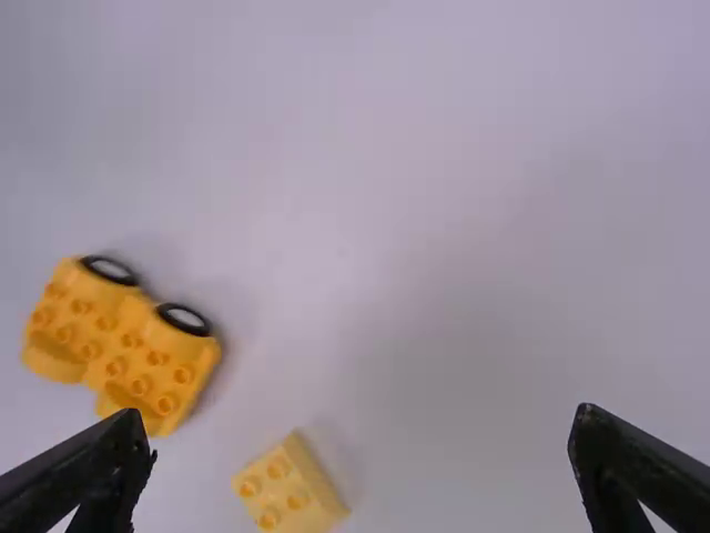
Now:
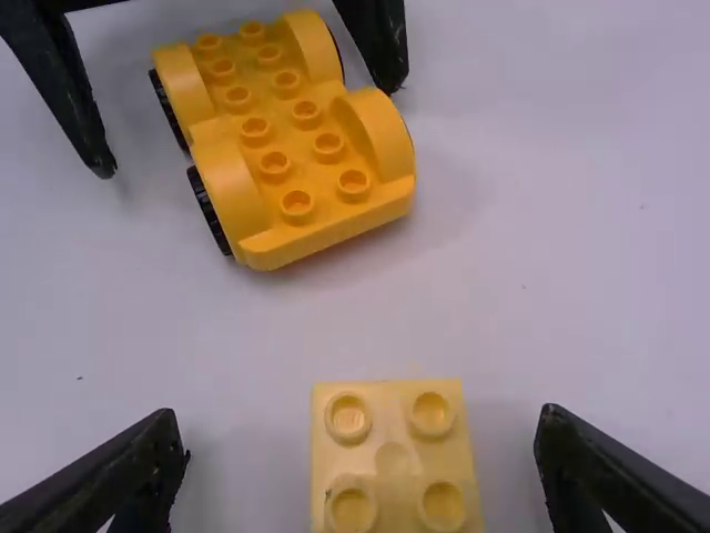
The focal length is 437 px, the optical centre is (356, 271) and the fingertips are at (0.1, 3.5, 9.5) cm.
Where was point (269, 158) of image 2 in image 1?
[134, 389]
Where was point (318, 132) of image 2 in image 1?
[145, 354]
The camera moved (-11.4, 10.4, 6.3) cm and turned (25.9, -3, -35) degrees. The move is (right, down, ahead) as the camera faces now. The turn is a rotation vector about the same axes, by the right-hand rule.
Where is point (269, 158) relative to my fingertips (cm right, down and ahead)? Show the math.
In image 1: (134, 389)
Lens distortion: small
Without the rotation = (134, 389) rotated by (-25.9, 3, 35) degrees = (34, 441)
Shift in y = 441 - 158 = 283 px
Pixels from centre = 441 - 271 = 170 px
Depth = (focal length × move down - pixels from centre × move ahead) / shift = (437 × 10.4 - 170 × 6.3) / 283 = (4544.8 - 1071) / 283 = 3473.8 / 283 = 12.3 cm
Right of the camera = (x - centre x) × depth / focal length = (269 - 356) × 12.3 / 437 = -2.4 cm
Down from the camera = (y - centre y) × depth / focal length = (158 - 271) × 12.3 / 437 = -3.2 cm
From the fingertips = (right, down, depth) - fingertips = (-2.4, -3.2, 12.3) - (0.1, 3.5, 9.5) = (-2.5, -6.7, 2.8) cm
Is that point where the fingertips would close? no
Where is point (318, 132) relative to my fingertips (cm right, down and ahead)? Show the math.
In image 1: (145, 354)
Lens distortion: small
Without the rotation = (145, 354) rotated by (-25.9, 3, 35) degrees = (75, 415)
Shift in y = 415 - 132 = 283 px
Pixels from centre = 415 - 271 = 144 px
Depth = (focal length × move down - pixels from centre × move ahead) / shift = (437 × 10.4 - 144 × 6.3) / 283 = (4544.8 - 907.2) / 283 = 3637.6 / 283 = 12.9 cm
Right of the camera = (x - centre x) × depth / focal length = (318 - 356) × 12.9 / 437 = -1.1 cm
Down from the camera = (y - centre y) × depth / focal length = (132 - 271) × 12.9 / 437 = -4.1 cm
From the fingertips = (right, down, depth) - fingertips = (-1.1, -4.1, 12.9) - (0.1, 3.5, 9.5) = (-1.2, -7.6, 3.4) cm
Is that point where the fingertips would close? no
